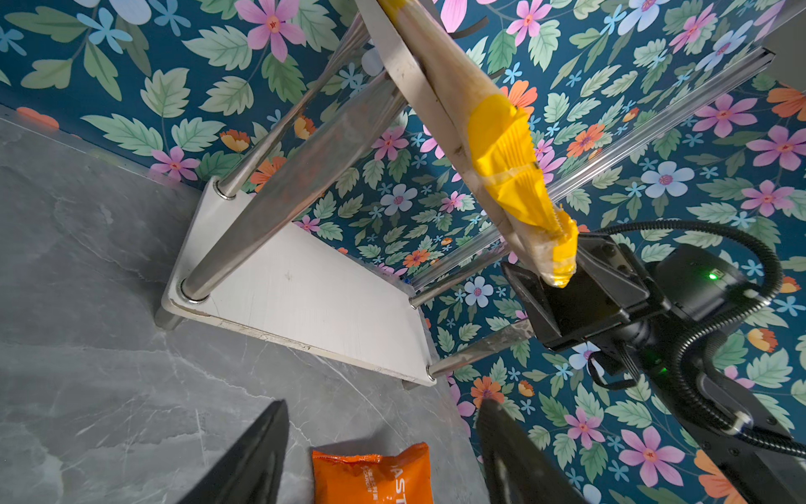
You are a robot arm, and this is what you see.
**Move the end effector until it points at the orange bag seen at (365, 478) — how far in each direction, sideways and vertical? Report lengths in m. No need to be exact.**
left: 0.03 m, then down: 0.31 m

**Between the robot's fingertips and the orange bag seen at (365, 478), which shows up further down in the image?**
the orange bag seen at (365, 478)

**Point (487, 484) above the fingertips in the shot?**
no

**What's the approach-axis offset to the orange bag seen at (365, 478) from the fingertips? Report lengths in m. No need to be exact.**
0.14 m

